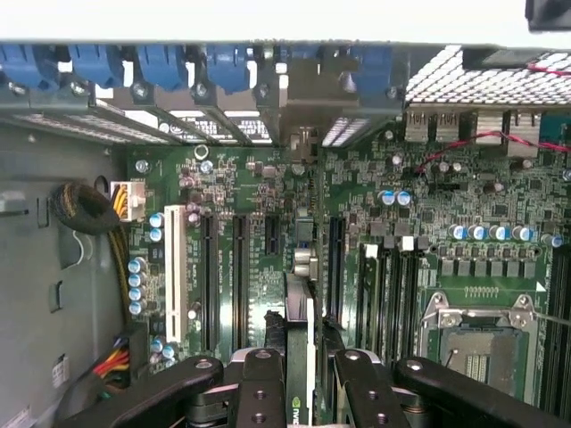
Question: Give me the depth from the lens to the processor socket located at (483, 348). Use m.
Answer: 0.227 m.

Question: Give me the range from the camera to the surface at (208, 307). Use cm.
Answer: 23.0 cm.

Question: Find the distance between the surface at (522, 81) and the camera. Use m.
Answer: 0.142 m.

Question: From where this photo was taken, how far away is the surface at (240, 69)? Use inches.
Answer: 4.0 in.

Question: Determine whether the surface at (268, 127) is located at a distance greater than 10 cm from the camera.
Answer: Yes.

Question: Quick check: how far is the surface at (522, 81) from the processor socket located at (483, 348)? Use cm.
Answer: 16.8 cm.

